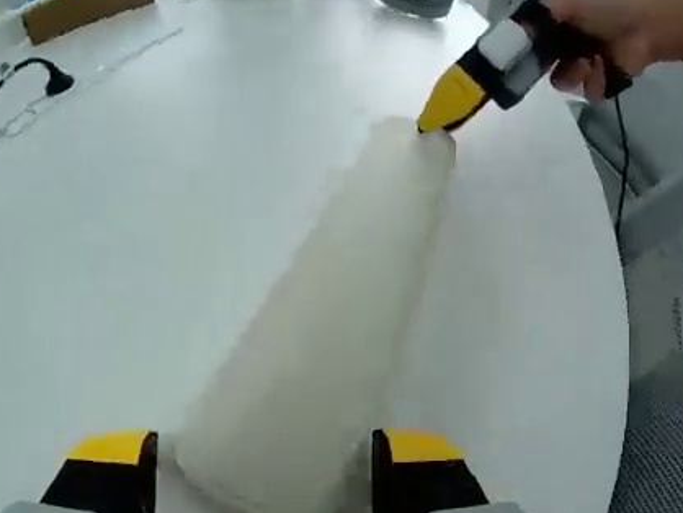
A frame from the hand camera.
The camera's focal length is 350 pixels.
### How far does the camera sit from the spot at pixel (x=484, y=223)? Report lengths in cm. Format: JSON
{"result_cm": 21.0}

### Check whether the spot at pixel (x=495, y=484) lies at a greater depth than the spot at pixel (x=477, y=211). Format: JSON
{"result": false}

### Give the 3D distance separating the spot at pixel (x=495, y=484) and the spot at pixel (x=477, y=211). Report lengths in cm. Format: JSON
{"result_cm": 16.1}

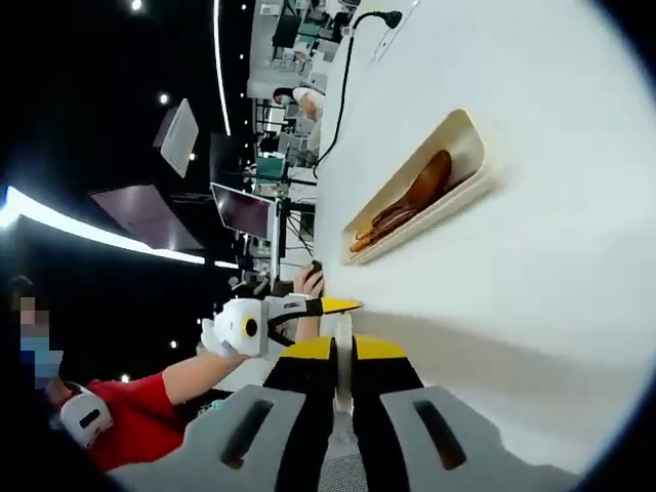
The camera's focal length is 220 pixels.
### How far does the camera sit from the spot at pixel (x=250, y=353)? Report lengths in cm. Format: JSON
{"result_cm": 22.4}

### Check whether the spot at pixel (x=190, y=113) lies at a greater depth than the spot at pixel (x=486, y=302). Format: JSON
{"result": true}

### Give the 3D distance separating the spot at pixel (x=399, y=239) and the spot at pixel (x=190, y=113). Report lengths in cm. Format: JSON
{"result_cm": 403.1}

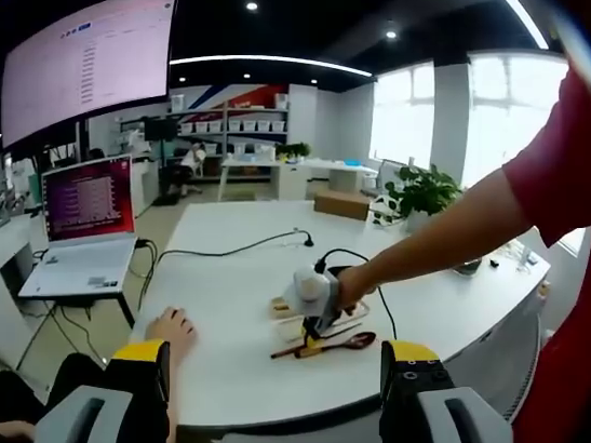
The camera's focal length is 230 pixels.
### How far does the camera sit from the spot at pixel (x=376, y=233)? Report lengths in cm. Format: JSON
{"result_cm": 102.8}

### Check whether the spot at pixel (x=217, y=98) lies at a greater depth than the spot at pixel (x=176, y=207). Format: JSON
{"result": true}

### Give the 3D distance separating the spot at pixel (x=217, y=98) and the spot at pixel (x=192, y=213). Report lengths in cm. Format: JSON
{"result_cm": 553.2}

